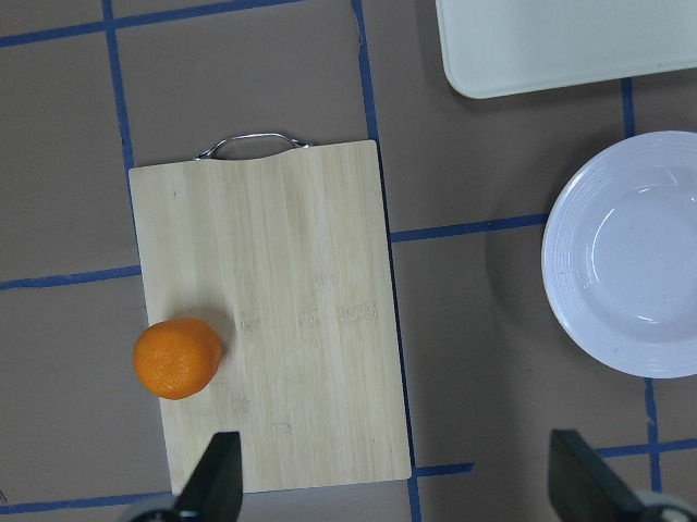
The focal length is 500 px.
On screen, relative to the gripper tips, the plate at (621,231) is higher.
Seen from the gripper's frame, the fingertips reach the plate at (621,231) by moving 241 mm to the right, 51 mm up and 328 mm forward.
